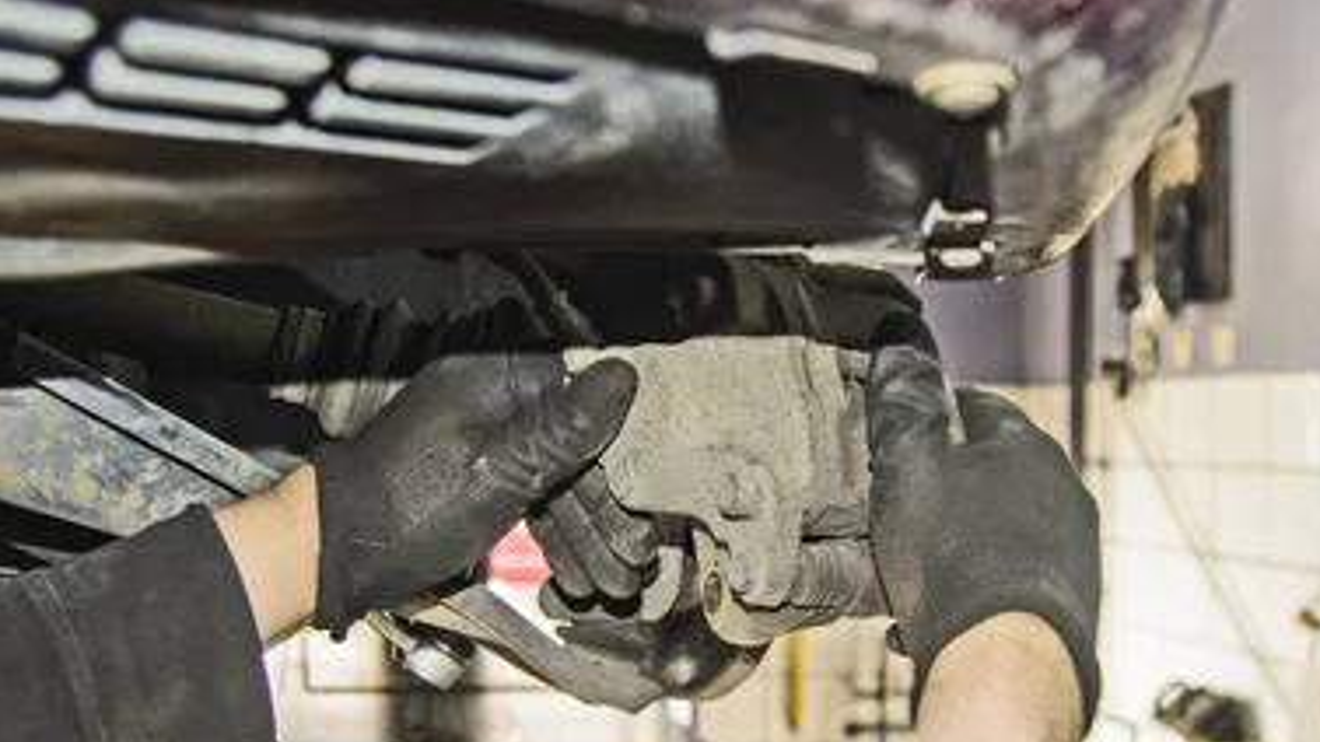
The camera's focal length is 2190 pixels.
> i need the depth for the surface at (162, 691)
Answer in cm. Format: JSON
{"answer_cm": 83.2}
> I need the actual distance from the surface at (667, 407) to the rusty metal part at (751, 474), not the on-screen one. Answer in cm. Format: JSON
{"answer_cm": 5.0}
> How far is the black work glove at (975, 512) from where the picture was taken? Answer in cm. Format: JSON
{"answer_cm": 95.6}
